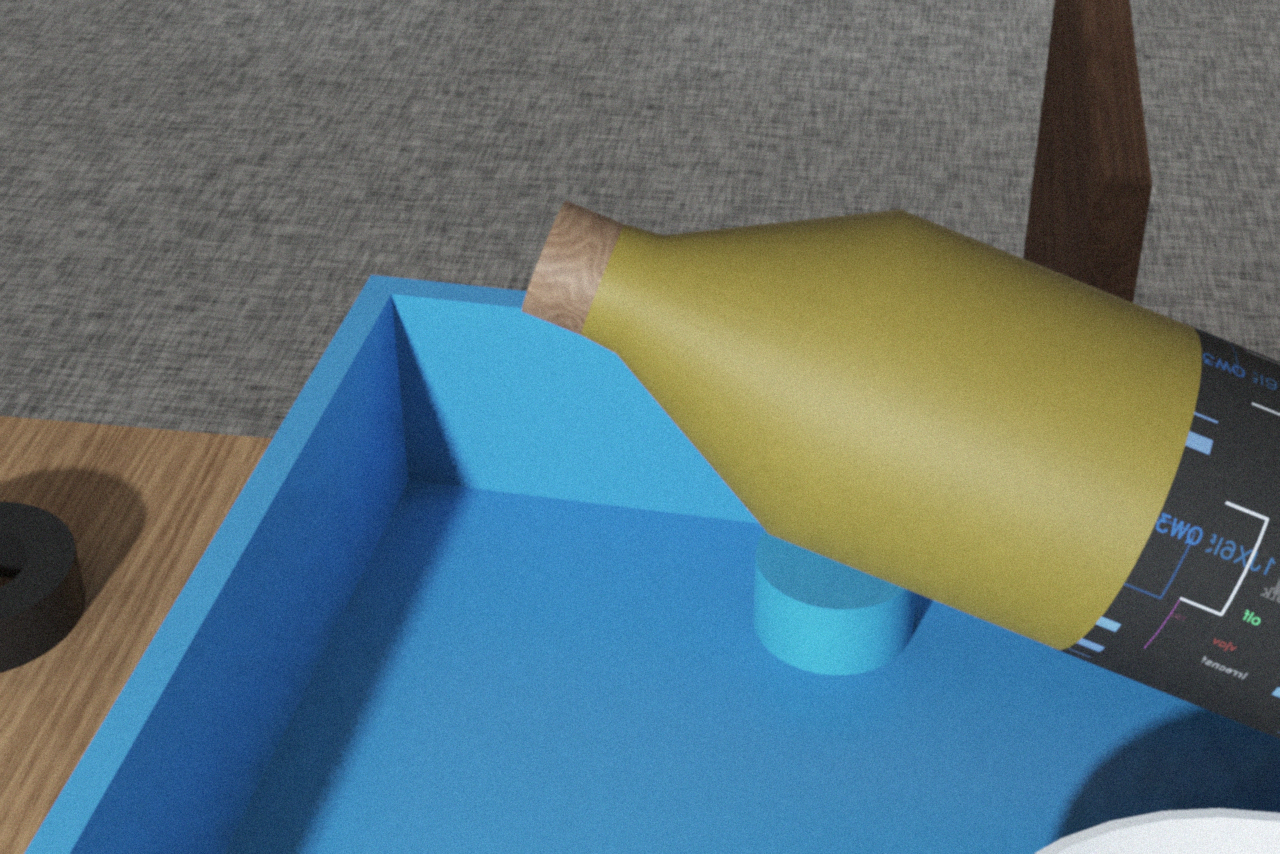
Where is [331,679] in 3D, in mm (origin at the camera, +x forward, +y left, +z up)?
(585, 90, -73)

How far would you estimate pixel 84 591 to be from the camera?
61.9 cm

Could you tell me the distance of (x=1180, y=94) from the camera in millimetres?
2948

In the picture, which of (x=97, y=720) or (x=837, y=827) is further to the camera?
(x=97, y=720)

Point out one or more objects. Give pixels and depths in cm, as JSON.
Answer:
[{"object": "cylinder", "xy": [827, 611], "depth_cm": 57.2}]

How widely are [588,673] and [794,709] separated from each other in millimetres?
61

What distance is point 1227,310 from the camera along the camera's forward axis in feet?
8.115

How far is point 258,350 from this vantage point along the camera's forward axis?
241.5cm

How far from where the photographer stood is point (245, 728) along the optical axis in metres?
0.536

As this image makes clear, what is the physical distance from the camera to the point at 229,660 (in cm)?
51.8

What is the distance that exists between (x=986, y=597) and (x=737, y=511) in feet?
0.542

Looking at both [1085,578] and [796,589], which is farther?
[796,589]

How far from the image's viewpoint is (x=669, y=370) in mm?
488

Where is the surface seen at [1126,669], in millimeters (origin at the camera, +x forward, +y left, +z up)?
(495, -119, -60)

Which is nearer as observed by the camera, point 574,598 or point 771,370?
point 771,370

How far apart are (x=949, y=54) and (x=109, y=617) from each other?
2.604m

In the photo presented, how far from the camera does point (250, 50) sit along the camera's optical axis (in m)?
3.087

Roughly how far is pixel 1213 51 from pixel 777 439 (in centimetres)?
278.2
